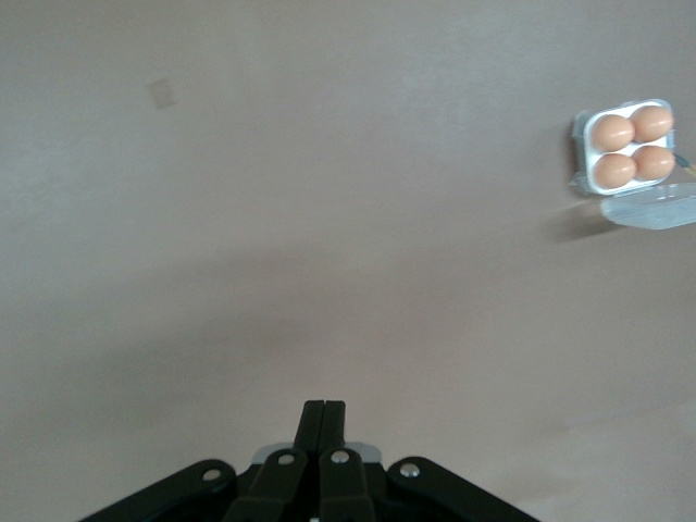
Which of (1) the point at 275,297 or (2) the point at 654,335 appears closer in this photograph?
(1) the point at 275,297

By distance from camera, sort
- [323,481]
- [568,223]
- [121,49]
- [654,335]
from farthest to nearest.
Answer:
[654,335] > [568,223] > [121,49] > [323,481]

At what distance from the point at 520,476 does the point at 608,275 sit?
33.5 cm

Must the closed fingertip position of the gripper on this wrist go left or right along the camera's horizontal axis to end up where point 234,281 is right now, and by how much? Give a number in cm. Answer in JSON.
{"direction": "left", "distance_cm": 14.2}

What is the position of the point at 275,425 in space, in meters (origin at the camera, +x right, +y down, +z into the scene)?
(-0.109, 0.230, 0.603)

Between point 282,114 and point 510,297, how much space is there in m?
0.379

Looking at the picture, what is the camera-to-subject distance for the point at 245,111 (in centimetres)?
49.6

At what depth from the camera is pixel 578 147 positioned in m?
0.525

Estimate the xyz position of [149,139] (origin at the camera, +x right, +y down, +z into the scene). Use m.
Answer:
(-0.240, -0.150, 0.498)

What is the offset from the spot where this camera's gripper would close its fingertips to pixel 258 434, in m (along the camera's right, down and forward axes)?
(-0.124, 0.181, 0.441)

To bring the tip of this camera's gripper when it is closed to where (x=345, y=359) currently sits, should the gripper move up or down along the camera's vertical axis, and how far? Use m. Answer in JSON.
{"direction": "down", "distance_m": 0.067}

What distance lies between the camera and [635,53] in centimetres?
50.1

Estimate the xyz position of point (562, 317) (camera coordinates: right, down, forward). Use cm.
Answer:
(29.4, 7.1, 58.3)

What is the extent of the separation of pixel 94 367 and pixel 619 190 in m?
0.712

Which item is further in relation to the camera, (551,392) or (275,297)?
(551,392)

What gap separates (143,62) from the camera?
0.477 metres

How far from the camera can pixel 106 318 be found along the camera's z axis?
0.551 meters

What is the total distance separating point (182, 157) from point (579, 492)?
76.2cm

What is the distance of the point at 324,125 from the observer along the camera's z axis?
505 mm

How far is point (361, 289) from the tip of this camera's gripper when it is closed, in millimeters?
396

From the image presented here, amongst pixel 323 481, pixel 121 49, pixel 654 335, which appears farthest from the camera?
pixel 654 335

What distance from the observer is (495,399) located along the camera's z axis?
0.610 metres

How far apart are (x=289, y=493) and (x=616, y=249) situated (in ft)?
1.955

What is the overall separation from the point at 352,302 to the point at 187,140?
0.941ft

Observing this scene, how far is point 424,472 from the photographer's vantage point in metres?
0.108

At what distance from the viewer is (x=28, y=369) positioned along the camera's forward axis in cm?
56.3
